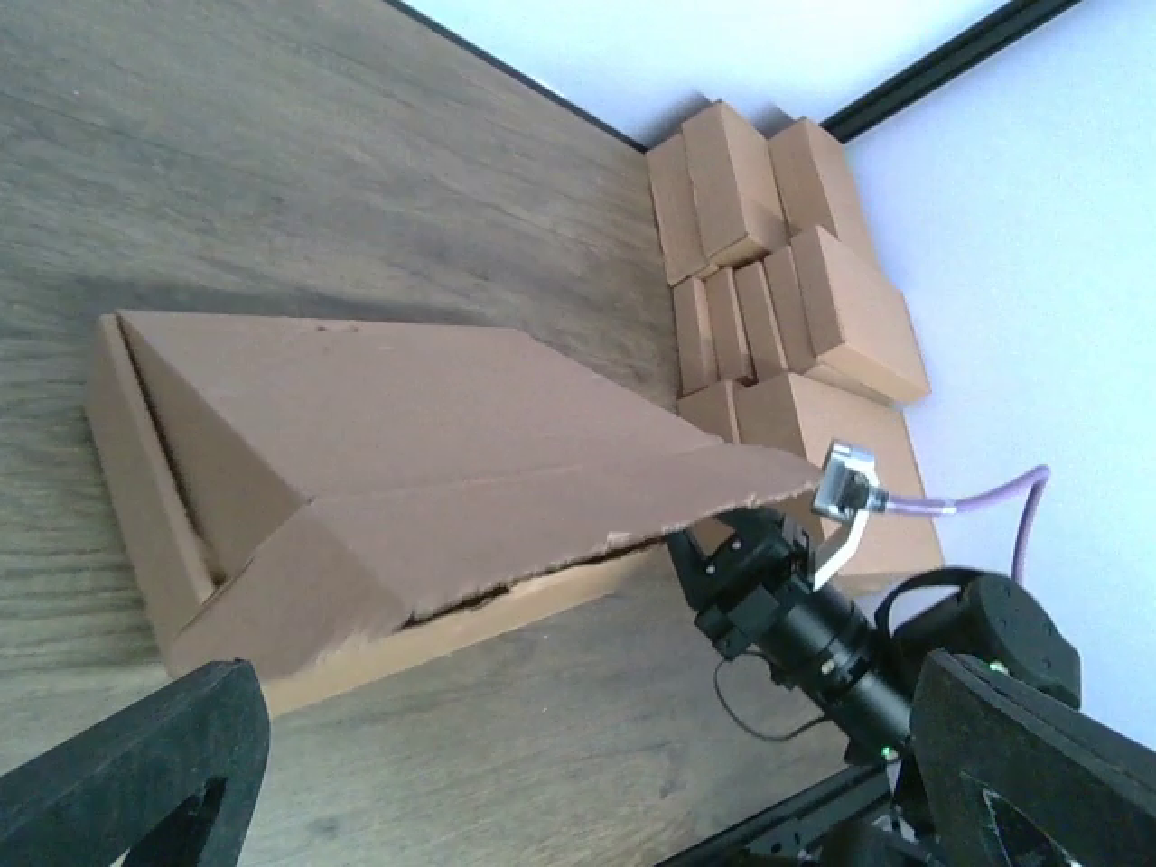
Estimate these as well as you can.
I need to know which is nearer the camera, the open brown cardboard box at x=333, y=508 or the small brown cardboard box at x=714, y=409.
open brown cardboard box

